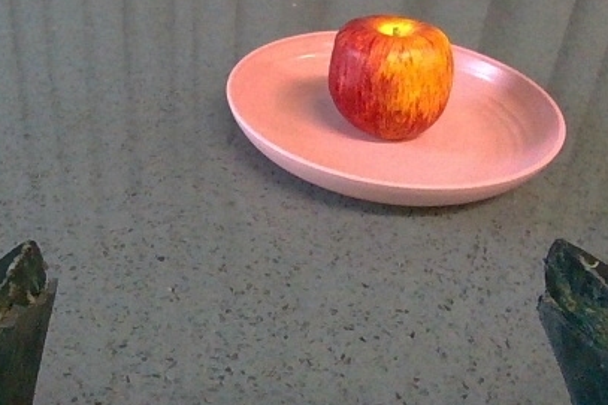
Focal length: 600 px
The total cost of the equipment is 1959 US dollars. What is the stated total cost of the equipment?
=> The stated total cost of the equipment is 1959 US dollars.
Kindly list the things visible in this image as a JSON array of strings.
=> ["apple", "pink plate", "speckled grey surface", "two dark gripper tips"]
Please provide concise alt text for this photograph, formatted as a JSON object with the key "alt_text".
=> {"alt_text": "A red and yellow apple on a pink plate, set on a speckled grey surface, with two dark gripper tips at the lower edges."}
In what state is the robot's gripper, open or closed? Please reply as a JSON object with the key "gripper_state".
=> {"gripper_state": "open"}
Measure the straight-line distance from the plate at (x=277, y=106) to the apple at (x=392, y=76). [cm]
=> about 8.5 cm
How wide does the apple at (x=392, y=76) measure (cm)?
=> about 6.9 cm
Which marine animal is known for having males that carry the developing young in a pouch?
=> The seahorse
